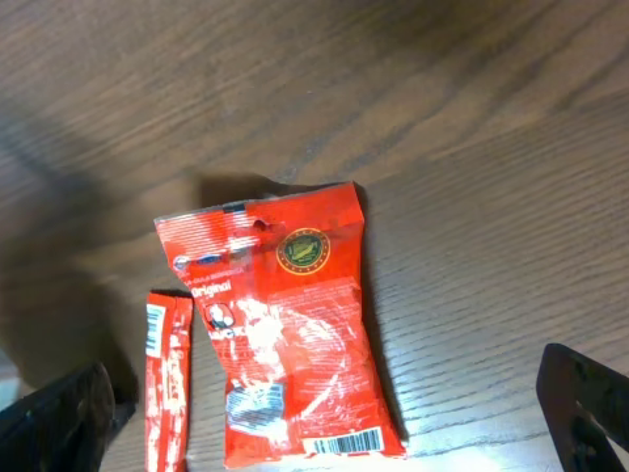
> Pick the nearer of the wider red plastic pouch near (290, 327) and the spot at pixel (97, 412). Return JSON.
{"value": "spot at pixel (97, 412)"}
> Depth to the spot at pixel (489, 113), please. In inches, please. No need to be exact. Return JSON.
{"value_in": 9}
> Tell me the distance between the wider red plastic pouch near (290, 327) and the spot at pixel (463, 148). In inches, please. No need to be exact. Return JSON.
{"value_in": 5}
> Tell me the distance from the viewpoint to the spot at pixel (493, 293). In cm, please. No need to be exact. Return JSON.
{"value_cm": 23}
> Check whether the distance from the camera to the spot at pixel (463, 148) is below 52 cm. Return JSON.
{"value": true}
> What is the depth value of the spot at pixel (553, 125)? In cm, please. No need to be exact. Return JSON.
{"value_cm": 22}
